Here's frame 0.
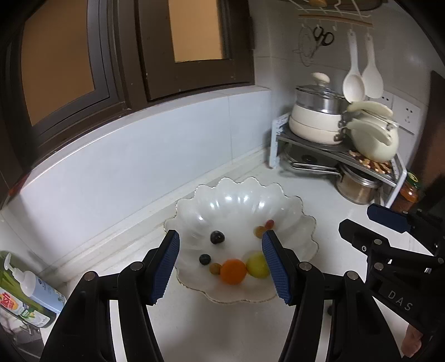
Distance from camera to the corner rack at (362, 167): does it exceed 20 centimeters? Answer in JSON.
{"result": true}

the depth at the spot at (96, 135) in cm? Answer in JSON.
{"result_cm": 24.1}

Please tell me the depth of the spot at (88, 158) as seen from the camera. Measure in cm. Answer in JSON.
{"result_cm": 23.3}

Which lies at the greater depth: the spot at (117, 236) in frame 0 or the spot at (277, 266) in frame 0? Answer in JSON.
{"result": "spot at (117, 236) in frame 0"}

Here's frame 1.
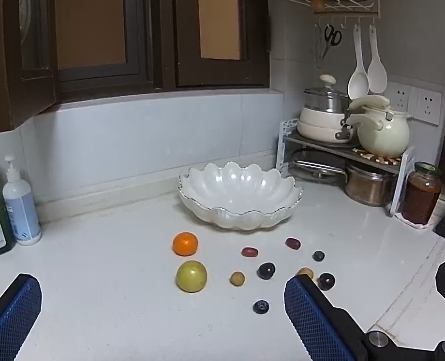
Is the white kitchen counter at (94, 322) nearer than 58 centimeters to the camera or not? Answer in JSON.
{"result": true}

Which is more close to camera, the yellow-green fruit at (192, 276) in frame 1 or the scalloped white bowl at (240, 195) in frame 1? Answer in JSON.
{"result": "yellow-green fruit"}

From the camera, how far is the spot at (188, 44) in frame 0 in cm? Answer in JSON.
{"result_cm": 30.6}

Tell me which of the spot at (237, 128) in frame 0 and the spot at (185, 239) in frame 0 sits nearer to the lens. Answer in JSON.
{"result": "spot at (185, 239) in frame 0"}

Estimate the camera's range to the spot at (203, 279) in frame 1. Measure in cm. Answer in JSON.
{"result_cm": 43.5}

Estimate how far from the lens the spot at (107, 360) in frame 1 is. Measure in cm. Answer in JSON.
{"result_cm": 29.9}

